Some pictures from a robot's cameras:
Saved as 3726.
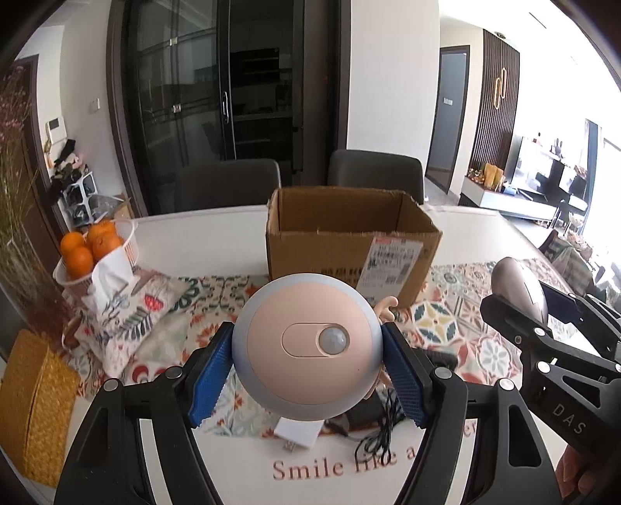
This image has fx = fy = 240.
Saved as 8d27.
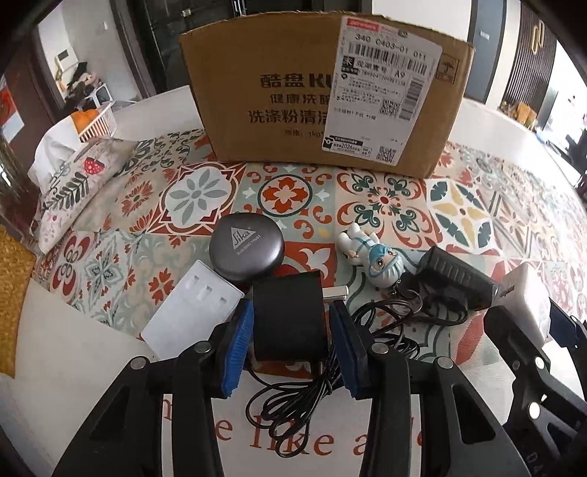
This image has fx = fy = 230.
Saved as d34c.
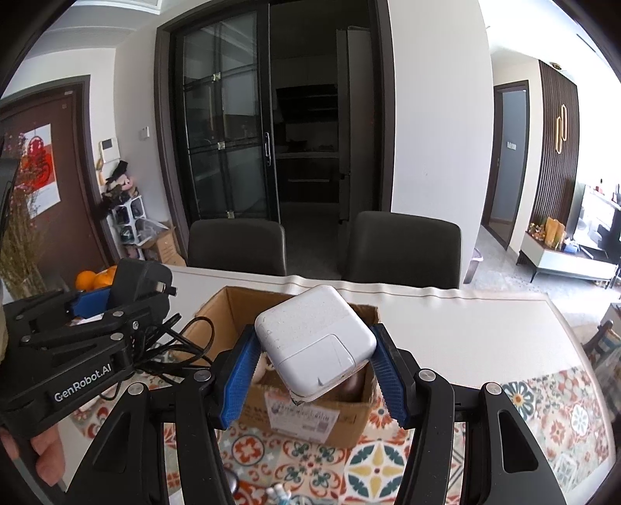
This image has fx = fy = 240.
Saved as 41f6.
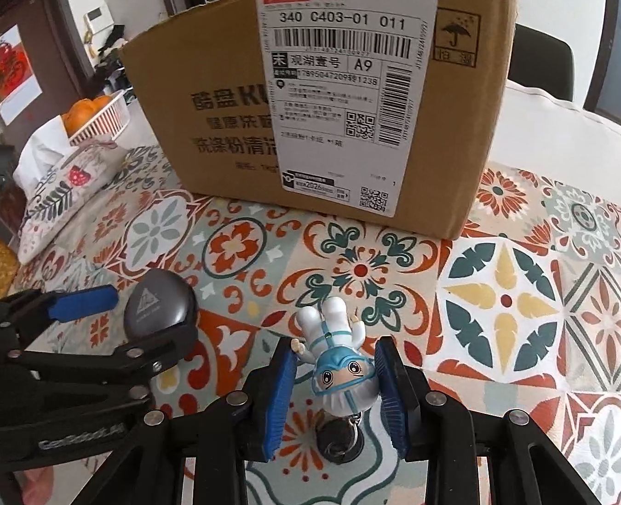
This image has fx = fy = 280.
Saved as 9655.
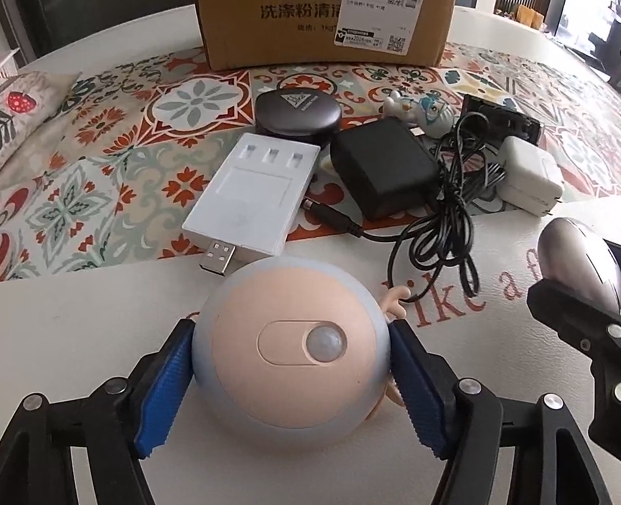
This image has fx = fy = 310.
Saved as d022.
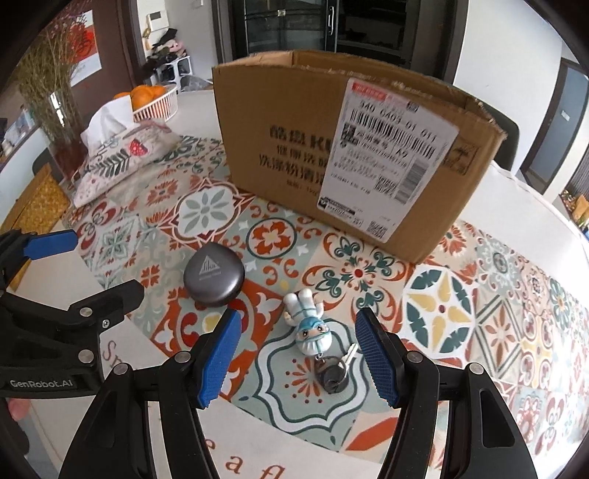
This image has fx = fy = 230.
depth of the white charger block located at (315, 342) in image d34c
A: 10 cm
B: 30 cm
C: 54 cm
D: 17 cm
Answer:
A
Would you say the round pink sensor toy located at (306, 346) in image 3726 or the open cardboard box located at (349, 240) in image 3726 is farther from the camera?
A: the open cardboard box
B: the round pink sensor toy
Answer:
A
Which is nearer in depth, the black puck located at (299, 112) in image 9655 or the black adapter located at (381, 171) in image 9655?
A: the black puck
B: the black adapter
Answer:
B
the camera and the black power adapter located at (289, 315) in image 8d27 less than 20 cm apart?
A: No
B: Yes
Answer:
B
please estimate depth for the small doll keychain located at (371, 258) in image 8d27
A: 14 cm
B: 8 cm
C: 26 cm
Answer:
A
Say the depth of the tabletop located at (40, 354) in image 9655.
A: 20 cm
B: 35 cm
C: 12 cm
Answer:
C
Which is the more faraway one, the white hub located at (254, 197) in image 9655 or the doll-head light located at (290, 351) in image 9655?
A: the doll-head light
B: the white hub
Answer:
B
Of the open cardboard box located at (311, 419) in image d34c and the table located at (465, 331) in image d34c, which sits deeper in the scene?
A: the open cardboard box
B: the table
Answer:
B
